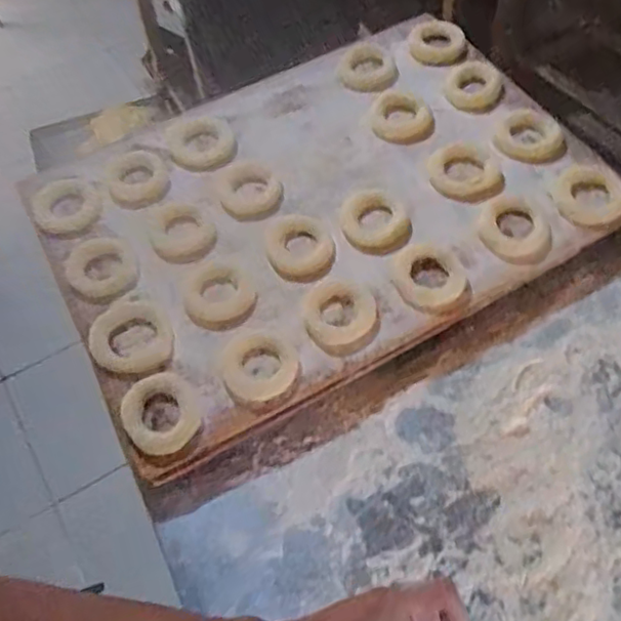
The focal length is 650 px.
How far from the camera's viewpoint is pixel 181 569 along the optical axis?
0.579 m

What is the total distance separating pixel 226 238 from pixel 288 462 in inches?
9.97

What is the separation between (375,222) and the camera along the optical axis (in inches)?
27.88

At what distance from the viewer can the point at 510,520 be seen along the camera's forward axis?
580mm

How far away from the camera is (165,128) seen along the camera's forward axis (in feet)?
2.731

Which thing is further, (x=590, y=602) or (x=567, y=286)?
(x=567, y=286)

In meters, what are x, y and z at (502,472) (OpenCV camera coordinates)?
(0.177, 0.150, 0.599)

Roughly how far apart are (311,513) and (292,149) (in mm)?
420

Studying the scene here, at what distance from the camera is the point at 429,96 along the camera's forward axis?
807mm

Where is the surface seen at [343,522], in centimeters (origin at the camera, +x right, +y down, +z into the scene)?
(3.0, 19.4, 59.4)

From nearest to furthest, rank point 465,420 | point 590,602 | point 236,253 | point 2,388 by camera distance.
point 590,602, point 465,420, point 236,253, point 2,388

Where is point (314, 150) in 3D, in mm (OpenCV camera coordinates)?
(4, -190, 770)

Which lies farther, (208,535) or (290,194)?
(290,194)

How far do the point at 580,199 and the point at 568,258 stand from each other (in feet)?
0.225

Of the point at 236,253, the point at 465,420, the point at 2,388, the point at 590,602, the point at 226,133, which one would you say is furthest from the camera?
the point at 2,388

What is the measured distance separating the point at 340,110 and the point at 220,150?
0.157 m

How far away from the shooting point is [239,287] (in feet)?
2.238

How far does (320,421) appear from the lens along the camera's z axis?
64.8cm

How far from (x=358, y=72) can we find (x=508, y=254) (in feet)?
1.068

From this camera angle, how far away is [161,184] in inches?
30.54

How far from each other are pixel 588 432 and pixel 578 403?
0.031m

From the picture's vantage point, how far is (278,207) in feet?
2.400

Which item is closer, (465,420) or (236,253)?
(465,420)
